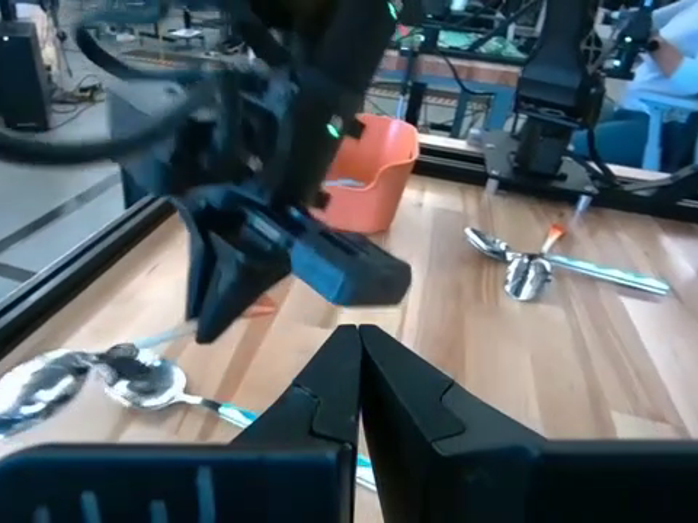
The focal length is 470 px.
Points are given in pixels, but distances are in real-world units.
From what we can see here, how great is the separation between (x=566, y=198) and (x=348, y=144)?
0.268 m

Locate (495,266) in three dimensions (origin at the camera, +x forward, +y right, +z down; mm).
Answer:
(433, 131, 5)

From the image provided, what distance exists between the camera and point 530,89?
1.755 feet

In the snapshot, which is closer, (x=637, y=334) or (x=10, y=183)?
(x=637, y=334)

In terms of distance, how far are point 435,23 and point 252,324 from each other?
167.3 centimetres

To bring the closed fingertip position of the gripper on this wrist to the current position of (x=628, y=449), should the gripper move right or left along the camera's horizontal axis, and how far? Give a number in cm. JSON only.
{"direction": "right", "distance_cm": 1.8}

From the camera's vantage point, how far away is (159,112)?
0.545ft

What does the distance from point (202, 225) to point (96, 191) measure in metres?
2.427

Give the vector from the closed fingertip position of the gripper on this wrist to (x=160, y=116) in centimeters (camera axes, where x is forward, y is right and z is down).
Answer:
(5.5, -7.0, -7.2)

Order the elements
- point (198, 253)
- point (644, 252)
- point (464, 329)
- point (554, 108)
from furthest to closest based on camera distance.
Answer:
point (554, 108), point (644, 252), point (464, 329), point (198, 253)

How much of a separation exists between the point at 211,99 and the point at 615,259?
432 millimetres

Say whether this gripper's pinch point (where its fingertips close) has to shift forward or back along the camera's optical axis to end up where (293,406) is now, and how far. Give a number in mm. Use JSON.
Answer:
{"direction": "back", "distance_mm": 44}

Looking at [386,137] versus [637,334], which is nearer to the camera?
[637,334]

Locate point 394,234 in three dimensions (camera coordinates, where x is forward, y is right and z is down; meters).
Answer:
(0.462, 0.044, -0.026)

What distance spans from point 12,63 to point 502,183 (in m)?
3.321

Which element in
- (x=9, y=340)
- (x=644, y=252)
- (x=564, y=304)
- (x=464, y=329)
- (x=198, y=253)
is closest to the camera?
(x=198, y=253)

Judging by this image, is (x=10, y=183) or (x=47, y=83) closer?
(x=10, y=183)

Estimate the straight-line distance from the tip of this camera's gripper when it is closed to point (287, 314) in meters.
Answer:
0.235

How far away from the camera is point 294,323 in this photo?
33.3 centimetres

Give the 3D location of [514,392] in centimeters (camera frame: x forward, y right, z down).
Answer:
(30.2, 10.3, 8.3)

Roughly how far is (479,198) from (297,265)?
1.365 feet

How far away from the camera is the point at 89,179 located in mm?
2418

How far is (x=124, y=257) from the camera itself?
372mm

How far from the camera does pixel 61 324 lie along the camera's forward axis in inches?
11.77

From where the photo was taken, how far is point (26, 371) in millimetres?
253

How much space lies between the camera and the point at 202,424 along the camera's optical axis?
25.0 centimetres

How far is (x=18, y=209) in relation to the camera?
206.5cm
